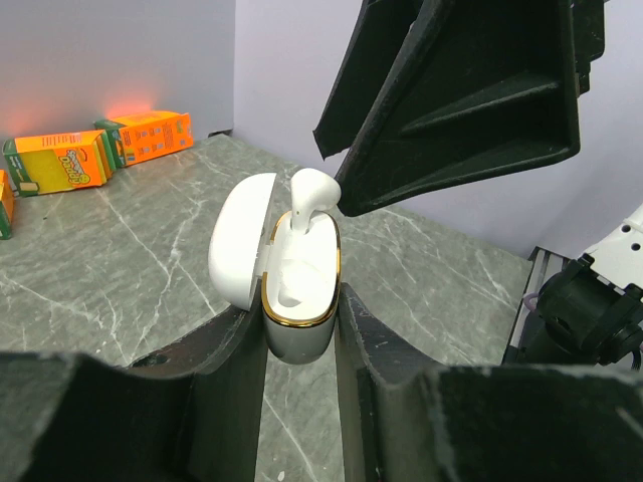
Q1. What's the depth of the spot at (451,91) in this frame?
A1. The spot at (451,91) sits about 12.3 centimetres away.

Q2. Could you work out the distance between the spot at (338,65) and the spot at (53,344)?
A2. Somewhere around 63.6 centimetres.

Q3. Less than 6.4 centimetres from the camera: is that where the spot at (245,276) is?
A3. No

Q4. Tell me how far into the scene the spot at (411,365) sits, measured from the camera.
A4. Its depth is about 7.6 centimetres.

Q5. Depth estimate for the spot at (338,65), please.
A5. Somewhere near 74.0 centimetres.

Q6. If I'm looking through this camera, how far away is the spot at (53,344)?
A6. Somewhere near 40.2 centimetres.

